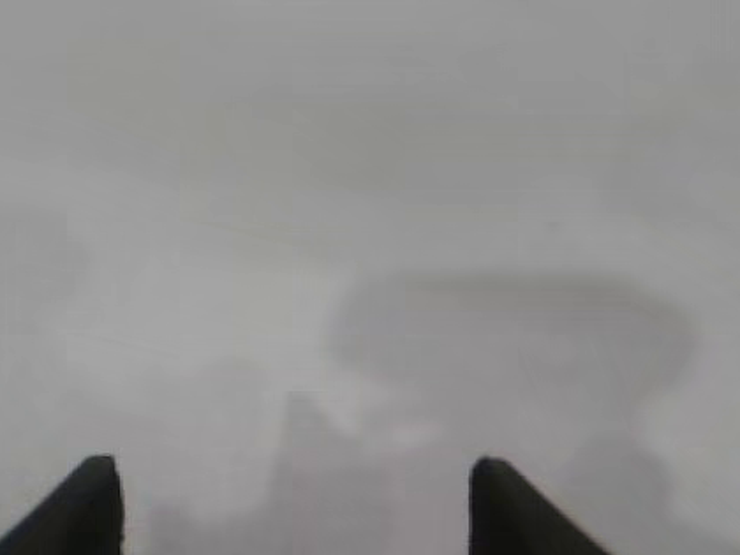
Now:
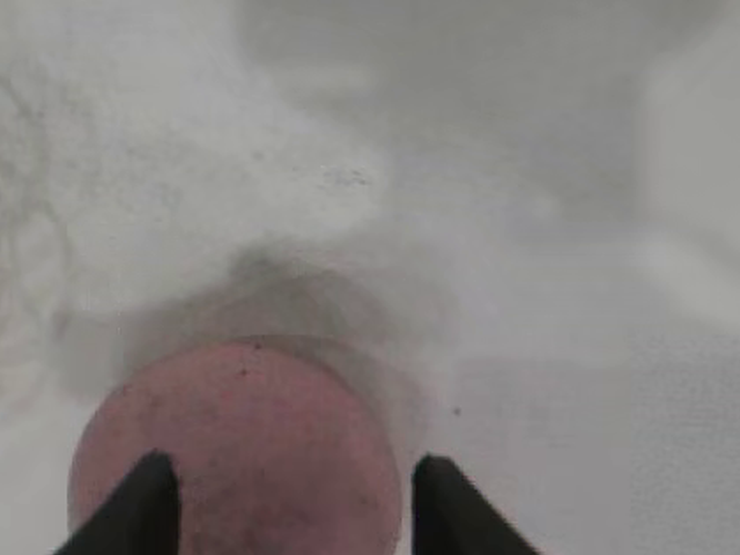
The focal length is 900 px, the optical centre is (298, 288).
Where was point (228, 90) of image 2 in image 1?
out of view
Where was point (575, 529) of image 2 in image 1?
out of view
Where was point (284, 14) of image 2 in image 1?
[317, 494]
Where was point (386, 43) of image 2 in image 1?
[395, 510]
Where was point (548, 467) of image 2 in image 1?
out of view
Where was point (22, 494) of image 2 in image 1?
out of view
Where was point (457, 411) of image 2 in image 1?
out of view
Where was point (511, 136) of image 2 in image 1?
out of view
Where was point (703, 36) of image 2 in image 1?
[631, 493]
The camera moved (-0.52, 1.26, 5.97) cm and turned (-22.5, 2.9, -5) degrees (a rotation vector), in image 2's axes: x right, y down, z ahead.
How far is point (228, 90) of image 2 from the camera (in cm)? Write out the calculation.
Match in image 1: out of view, so can't triangulate
Depth by eye ≈ 17.8 cm
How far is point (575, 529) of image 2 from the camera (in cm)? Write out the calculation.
Match in image 1: out of view, so can't triangulate
Depth by eye ≈ 18.1 cm
